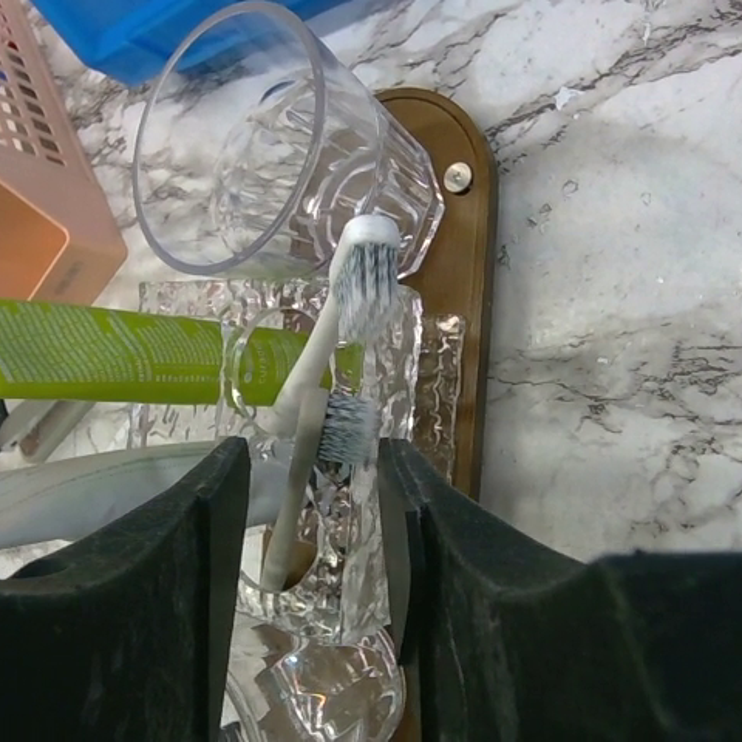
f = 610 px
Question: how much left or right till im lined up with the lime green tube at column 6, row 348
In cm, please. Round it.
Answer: Left 8 cm

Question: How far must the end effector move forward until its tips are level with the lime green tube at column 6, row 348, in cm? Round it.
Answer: 2 cm

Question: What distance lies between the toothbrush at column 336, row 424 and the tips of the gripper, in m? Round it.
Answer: 0.02 m

